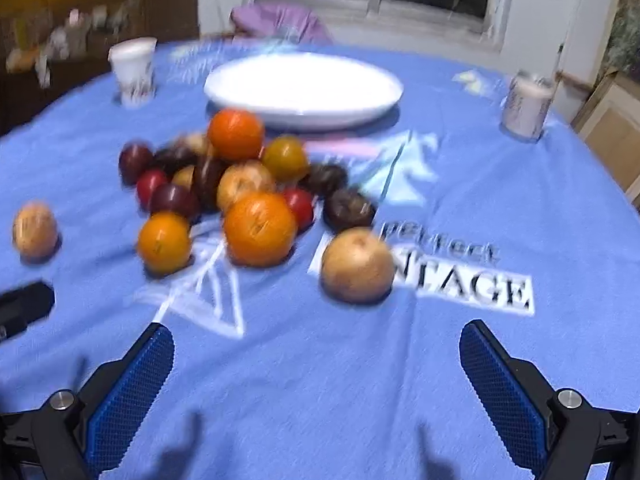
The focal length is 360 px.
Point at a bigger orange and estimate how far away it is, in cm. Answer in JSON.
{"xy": [260, 225], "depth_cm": 21.4}
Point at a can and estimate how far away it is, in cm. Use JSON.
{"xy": [529, 100], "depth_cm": 40.1}
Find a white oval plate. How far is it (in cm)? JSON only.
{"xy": [292, 90], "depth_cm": 47.9}
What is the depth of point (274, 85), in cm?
49.3
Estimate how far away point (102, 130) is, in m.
0.385
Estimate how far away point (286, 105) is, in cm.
43.4
